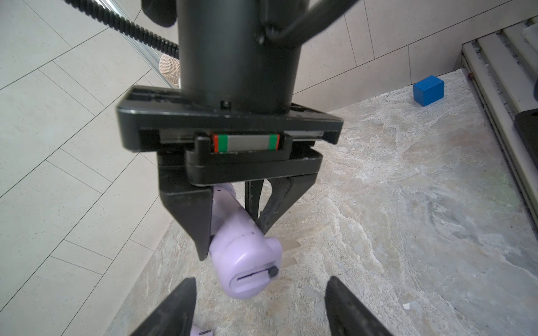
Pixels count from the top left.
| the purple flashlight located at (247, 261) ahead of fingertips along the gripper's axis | 1.2 centimetres |
